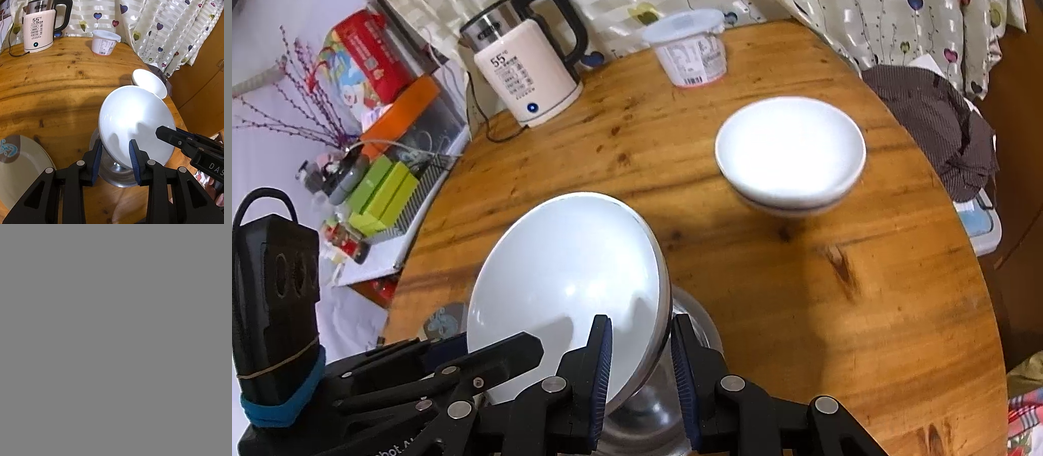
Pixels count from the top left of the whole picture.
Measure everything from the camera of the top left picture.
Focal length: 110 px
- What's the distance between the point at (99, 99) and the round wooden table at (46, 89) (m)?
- 0.142 m
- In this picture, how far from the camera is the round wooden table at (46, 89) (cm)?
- 22.7 cm
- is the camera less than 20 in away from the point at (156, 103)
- yes
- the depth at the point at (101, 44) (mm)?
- 339 mm
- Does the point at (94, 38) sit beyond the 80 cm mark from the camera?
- no
